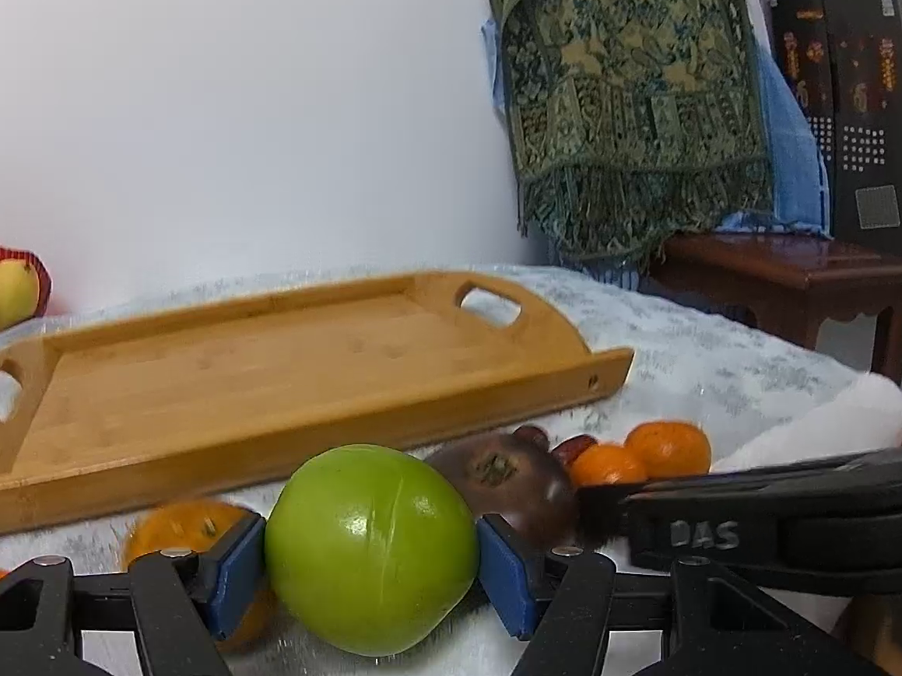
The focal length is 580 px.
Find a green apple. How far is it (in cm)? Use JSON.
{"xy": [371, 541], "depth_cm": 12.8}
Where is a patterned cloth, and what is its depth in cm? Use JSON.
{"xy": [635, 120], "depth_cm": 81.1}
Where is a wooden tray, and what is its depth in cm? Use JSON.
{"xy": [212, 397], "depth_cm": 33.4}
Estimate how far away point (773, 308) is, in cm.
62.1
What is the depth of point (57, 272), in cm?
71.8
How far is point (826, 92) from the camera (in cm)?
231.0
